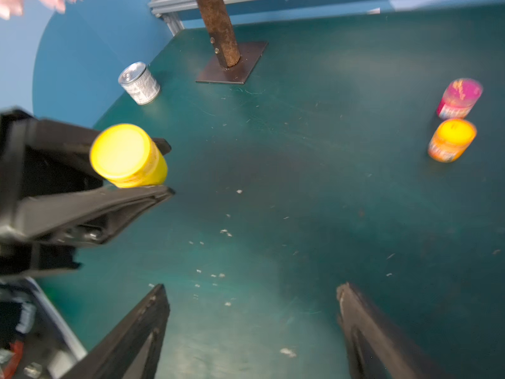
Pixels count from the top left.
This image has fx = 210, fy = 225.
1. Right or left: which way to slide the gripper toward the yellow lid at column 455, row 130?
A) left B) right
B
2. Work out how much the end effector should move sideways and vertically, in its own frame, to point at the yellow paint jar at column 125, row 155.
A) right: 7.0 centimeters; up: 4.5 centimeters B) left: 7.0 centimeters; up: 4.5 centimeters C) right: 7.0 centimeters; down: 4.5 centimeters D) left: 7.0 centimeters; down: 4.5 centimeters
B
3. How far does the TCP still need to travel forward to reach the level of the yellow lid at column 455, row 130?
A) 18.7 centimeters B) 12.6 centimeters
A
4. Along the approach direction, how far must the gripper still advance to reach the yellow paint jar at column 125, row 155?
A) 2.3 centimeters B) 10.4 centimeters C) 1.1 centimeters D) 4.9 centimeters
D
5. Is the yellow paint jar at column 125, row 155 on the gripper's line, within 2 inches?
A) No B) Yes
A
